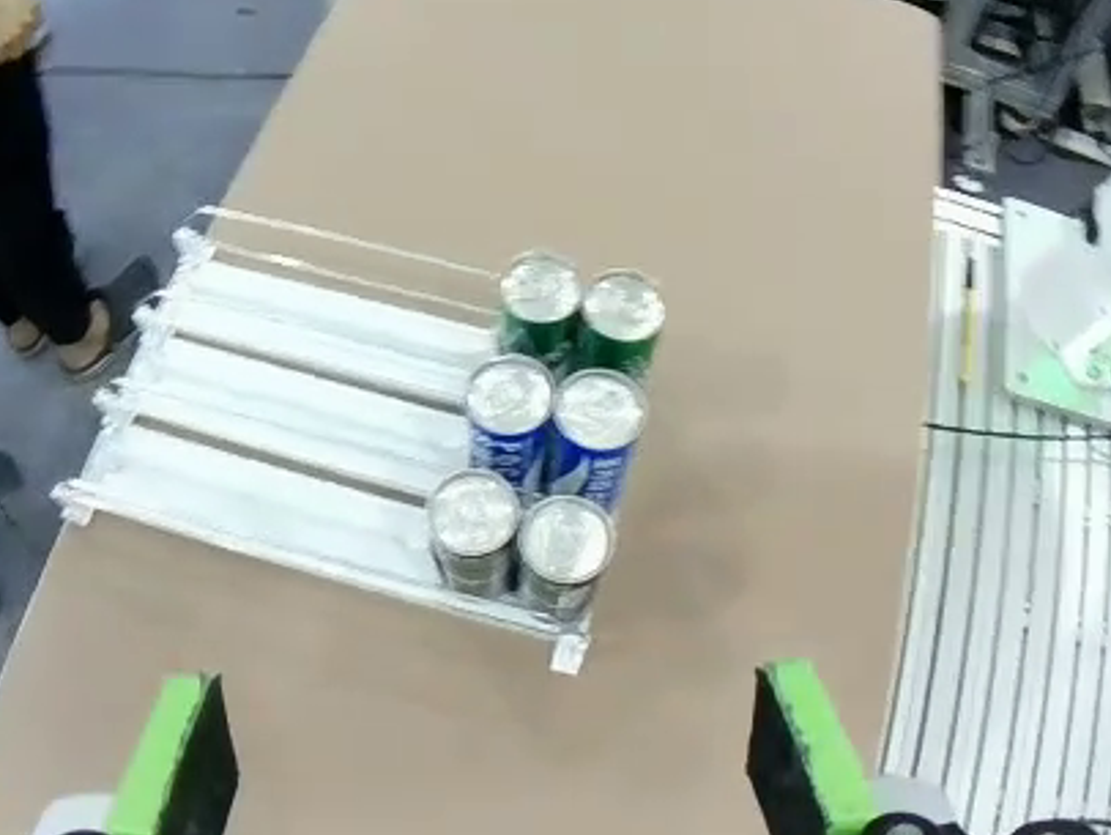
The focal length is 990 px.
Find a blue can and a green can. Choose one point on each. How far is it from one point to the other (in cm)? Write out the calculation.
Blue can: pixel (510, 392), depth ≈ 56.6 cm
Green can: pixel (619, 310), depth ≈ 59.3 cm
Gap in the image plane ≈ 8.3 cm
Depth gap = 59.3 - 56.6 = 2.7 cm
Total distance = √(gap in the image plane² + depth gap²) = √(8.3² + 2.7²) = 8.7 cm
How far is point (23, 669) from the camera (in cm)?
62.2
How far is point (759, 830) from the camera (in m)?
0.585
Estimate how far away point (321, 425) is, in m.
0.704
